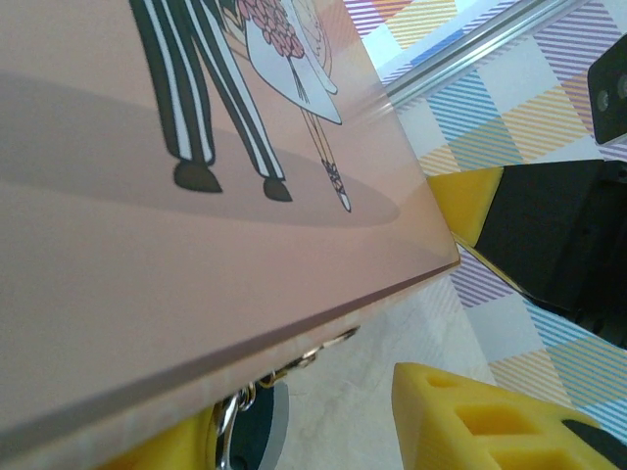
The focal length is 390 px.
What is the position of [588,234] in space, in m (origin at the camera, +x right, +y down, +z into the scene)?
(0.111, -0.001, 0.150)

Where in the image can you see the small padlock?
(230, 416)

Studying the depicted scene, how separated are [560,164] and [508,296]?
0.507 m

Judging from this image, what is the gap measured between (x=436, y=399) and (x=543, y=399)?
63.0 centimetres

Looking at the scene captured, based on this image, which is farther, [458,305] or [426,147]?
[426,147]

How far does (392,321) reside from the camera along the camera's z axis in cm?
30.5

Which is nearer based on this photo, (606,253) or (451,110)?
(606,253)

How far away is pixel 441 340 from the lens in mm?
400

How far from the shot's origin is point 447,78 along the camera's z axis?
647 millimetres

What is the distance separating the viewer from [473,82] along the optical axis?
631 mm

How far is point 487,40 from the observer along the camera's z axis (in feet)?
1.962

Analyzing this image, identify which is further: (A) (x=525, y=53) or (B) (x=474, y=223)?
(A) (x=525, y=53)

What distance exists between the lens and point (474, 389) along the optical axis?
0.073m

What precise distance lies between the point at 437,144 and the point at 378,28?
22.4 cm

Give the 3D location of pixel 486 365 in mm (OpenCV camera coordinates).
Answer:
(249, 181, 532)

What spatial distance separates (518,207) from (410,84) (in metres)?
0.568

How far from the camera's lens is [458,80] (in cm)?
64.3

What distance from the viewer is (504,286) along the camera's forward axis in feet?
1.958
